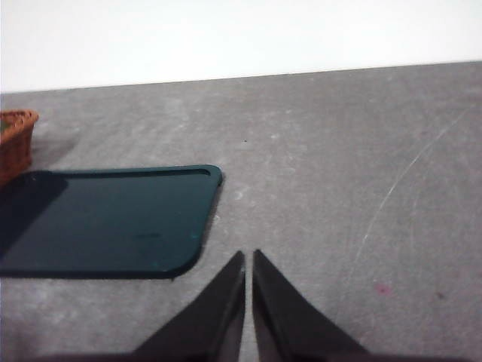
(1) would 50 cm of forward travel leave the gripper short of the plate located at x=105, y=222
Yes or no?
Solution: No.
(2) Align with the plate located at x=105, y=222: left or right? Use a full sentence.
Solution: Aligning the TCP with the plate located at x=105, y=222 requires a shift to the left.
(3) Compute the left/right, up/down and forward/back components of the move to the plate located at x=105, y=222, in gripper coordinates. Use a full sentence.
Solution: It's 14.1 cm to the left, 9.1 cm down and 19.8 cm forward in the gripper's frame.
